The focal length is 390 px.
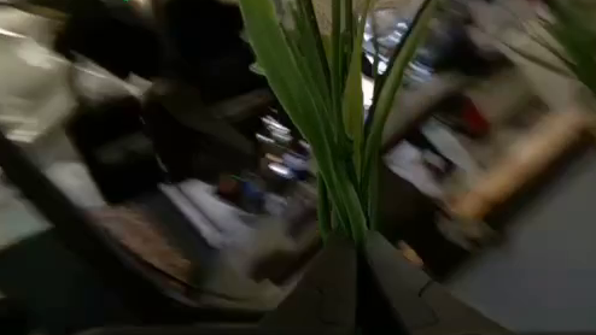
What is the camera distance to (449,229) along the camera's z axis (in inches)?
24.16

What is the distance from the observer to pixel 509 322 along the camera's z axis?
1.329 feet

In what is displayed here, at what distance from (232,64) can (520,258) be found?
0.423 metres

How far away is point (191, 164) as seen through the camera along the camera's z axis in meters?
0.236

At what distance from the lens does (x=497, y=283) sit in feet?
1.513

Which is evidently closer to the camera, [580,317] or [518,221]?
[580,317]

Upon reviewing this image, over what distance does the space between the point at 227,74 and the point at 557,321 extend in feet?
1.273

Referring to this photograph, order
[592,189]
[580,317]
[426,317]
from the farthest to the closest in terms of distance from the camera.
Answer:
[592,189] → [580,317] → [426,317]

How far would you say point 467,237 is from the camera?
0.570m

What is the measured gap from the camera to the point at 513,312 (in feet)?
1.353

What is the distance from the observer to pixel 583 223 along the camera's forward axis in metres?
0.447

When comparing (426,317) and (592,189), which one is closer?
(426,317)

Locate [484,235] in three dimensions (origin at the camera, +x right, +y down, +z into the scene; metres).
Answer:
(0.271, 0.099, 0.551)

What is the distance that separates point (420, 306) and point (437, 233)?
1.968 ft

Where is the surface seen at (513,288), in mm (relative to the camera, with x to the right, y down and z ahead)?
(253, 142, 440)

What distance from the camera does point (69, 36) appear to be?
0.919 ft

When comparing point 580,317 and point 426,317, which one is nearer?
point 426,317

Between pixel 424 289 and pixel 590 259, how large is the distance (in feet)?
1.472

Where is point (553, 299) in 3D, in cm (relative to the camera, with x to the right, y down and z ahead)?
(27.0, 14.0, 39.3)

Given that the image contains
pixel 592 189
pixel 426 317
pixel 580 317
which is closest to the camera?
pixel 426 317

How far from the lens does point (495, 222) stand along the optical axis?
56.0 centimetres

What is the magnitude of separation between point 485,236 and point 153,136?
1.598ft
